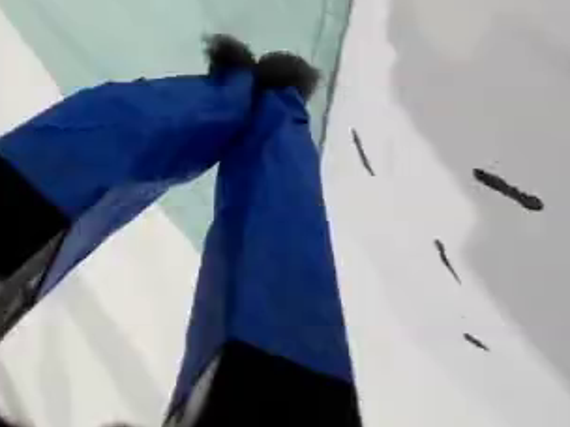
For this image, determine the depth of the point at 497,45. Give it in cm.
16 cm
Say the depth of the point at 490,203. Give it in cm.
17 cm
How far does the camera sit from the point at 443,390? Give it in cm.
20 cm
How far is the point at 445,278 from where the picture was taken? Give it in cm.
19 cm
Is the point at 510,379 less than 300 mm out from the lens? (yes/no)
yes
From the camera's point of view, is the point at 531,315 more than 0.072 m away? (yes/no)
yes
